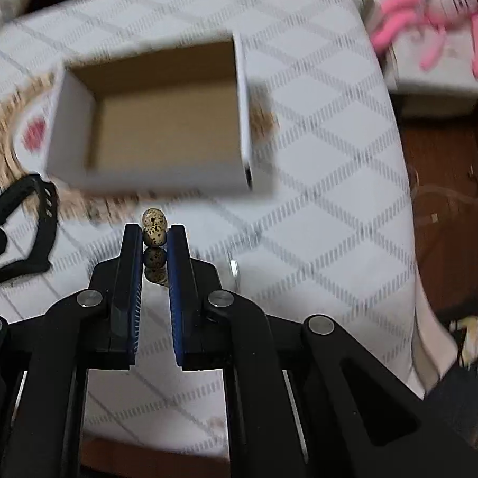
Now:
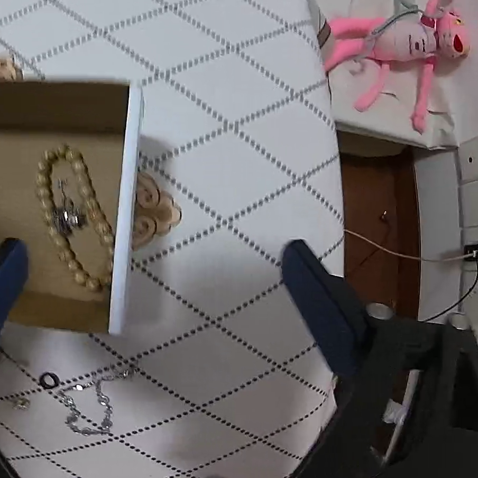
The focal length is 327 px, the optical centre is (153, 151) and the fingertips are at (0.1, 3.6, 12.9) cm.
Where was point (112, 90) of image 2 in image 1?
[222, 45]
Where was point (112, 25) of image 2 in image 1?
[211, 15]
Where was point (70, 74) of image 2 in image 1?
[194, 39]
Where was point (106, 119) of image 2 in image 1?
[219, 69]
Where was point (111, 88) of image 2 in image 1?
[221, 43]
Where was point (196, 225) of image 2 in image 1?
[290, 132]
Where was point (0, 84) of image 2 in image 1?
[148, 54]
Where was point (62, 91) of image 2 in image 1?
[190, 52]
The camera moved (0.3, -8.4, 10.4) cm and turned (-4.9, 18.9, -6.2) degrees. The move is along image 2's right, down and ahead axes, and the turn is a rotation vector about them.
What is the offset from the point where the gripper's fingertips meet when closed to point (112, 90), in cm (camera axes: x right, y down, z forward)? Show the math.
Match in image 1: (222, 45)
Lens distortion: too large to triangulate
Depth by eye ≈ 16.5 cm
Right of the camera = (x − centre x) × depth / focal length = (112 − 153) × 16.5 / 327 = -2.1 cm
Down from the camera = (y − centre y) × depth / focal length = (90 − 151) × 16.5 / 327 = -3.1 cm
Offset = (right, down, depth) − fingertips = (-2.1, -3.1, 16.5) − (0.1, 3.6, 12.9) = (-2.2, -6.7, 3.6) cm
Between the fingers? no
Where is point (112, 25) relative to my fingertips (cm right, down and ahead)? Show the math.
Match in image 1: (211, 15)
Lens distortion: too large to triangulate
Depth by eye ≈ 25.2 cm
Right of the camera ≈ -3.4 cm
Down from the camera ≈ -10.3 cm
Offset = (right, down, depth) − fingertips = (-3.4, -10.3, 25.2) − (0.1, 3.6, 12.9) = (-3.5, -13.9, 12.3) cm
Between the fingers? no
